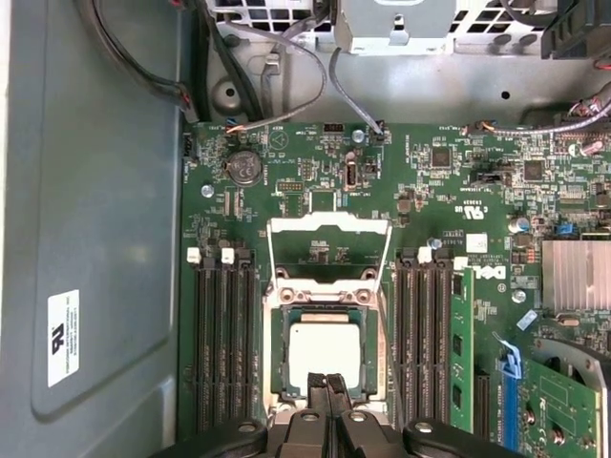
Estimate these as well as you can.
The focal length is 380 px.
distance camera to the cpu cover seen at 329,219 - 7in.
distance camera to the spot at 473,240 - 9in.
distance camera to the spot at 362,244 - 9in.
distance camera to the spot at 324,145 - 9in.
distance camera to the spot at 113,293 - 6in.
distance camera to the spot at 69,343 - 5in.
